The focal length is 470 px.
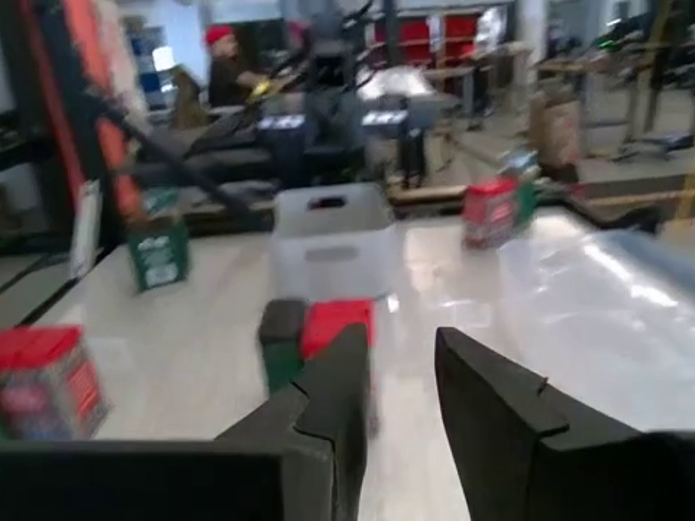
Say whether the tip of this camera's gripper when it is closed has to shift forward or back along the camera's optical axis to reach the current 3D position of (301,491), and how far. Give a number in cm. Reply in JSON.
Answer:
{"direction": "back", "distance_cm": 6.7}

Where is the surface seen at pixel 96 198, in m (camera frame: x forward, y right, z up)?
(0.744, -0.394, 0.097)

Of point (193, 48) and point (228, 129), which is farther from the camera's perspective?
point (193, 48)

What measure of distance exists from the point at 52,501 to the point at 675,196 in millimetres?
3854

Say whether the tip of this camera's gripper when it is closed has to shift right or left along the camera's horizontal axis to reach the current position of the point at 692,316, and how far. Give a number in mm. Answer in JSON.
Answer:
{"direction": "right", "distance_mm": 323}

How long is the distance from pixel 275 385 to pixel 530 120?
3225 millimetres

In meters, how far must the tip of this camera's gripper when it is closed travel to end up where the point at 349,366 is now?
0.030

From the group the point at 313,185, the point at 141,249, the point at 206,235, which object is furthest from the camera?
the point at 206,235

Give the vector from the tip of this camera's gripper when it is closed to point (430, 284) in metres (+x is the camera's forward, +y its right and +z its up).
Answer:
(0.439, 0.084, -0.009)

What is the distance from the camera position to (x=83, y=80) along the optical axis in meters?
0.684

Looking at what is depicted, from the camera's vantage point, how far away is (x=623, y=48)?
4.052 metres

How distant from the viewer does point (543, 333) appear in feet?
1.429

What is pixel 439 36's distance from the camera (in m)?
4.352

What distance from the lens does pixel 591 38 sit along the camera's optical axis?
4188 millimetres

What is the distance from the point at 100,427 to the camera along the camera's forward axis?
0.368 metres

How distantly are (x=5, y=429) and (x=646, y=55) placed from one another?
503.1 centimetres

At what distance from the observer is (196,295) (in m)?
0.574

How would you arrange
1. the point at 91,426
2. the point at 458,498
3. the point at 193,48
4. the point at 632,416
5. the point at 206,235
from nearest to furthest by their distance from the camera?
1. the point at 458,498
2. the point at 632,416
3. the point at 91,426
4. the point at 206,235
5. the point at 193,48

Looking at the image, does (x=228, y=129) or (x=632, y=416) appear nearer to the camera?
(x=632, y=416)

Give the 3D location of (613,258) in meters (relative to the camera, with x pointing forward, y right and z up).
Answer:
(0.576, 0.333, 0.003)

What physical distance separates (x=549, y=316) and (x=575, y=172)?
3095mm

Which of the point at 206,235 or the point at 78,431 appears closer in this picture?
the point at 78,431

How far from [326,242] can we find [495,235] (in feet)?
0.869

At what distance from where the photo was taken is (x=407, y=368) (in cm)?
40.7

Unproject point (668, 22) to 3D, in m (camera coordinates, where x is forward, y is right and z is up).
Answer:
(3.811, 2.673, 1.987)

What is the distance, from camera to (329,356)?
0.283ft

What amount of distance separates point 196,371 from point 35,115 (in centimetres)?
82.2
